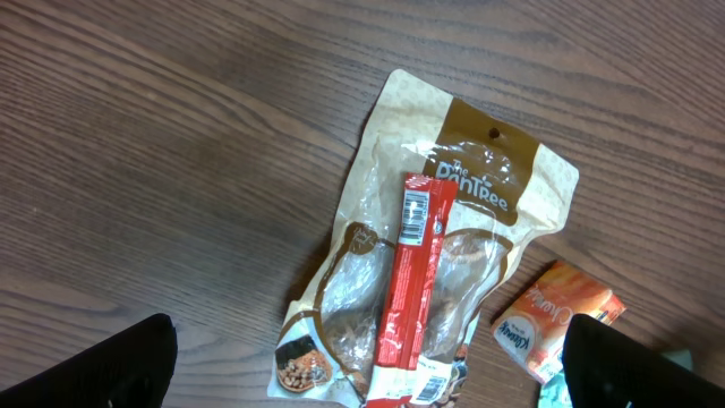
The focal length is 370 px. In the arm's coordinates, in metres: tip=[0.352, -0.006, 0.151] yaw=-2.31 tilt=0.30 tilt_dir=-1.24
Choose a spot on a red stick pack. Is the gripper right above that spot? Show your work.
Red stick pack: at (428, 197)
Where the gripper would land: (328, 209)
Offset right in the picture ≈ 0.059 m
Offset up in the picture ≈ 0.013 m
Picture right, in the arm's axes = (cos(yaw), sin(yaw)) = (cos(-2.31), sin(-2.31)) = (-0.674, -0.739)
Picture up, in the arm's axes = (-sin(yaw), cos(yaw)) = (0.739, -0.674)
Move = offset right * picture right + offset up * picture up = 0.059 * (-0.674, -0.739) + 0.013 * (0.739, -0.674) = (-0.030, -0.052) m
Goal = tip + move = (0.352, -0.006) + (-0.030, -0.052) = (0.322, -0.058) m
Length of the move = sqrt((-0.030)^2 + (-0.052)^2) = 0.060 m
Lined up (within 0.02 m)? 0.060 >= 0.02, so no
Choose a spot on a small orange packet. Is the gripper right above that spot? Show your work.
Small orange packet: at (564, 294)
Where the gripper would land: (328, 209)
Offset right in the picture ≈ 0.159 m
Offset up in the picture ≈ -0.055 m
Picture right, in the arm's axes = (cos(yaw), sin(yaw)) = (cos(-2.31), sin(-2.31)) = (-0.674, -0.739)
Picture up, in the arm's axes = (-sin(yaw), cos(yaw)) = (0.739, -0.674)
Move = offset right * picture right + offset up * picture up = 0.159 * (-0.674, -0.739) + (-0.055) * (0.739, -0.674) = (-0.148, -0.080) m
Goal = tip + move = (0.352, -0.006) + (-0.148, -0.080) = (0.204, -0.086) m
Length of the move = sqrt((-0.148)^2 + (-0.080)^2) = 0.168 m
Lined up (within 0.02 m)? 0.168 >= 0.02, so no
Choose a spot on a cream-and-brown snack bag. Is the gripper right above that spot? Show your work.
Cream-and-brown snack bag: at (432, 136)
Where the gripper would land: (328, 209)
Offset right in the picture ≈ 0.064 m
Offset up in the picture ≈ 0.049 m
Picture right, in the arm's axes = (cos(yaw), sin(yaw)) = (cos(-2.31), sin(-2.31)) = (-0.674, -0.739)
Picture up, in the arm's axes = (-sin(yaw), cos(yaw)) = (0.739, -0.674)
Move = offset right * picture right + offset up * picture up = 0.064 * (-0.674, -0.739) + 0.049 * (0.739, -0.674) = (-0.007, -0.080) m
Goal = tip + move = (0.352, -0.006) + (-0.007, -0.080) = (0.345, -0.086) m
Length of the move = sqrt((-0.007)^2 + (-0.080)^2) = 0.080 m
Lined up (within 0.02 m)? 0.080 >= 0.02, so no
